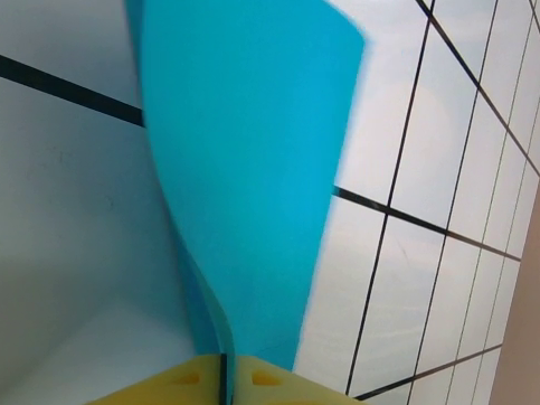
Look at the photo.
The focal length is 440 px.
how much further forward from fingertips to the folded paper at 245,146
6.5 cm
